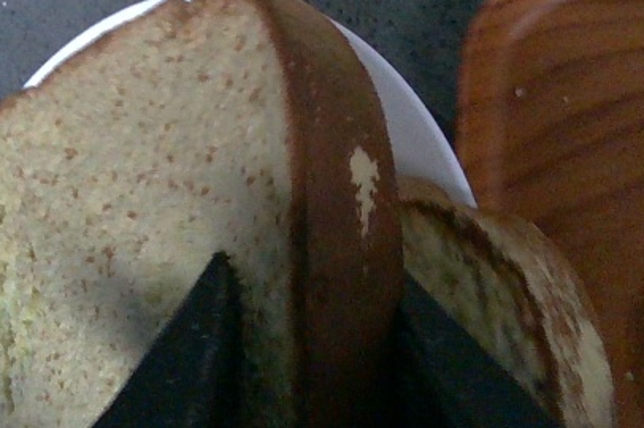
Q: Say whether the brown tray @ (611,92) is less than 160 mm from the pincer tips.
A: yep
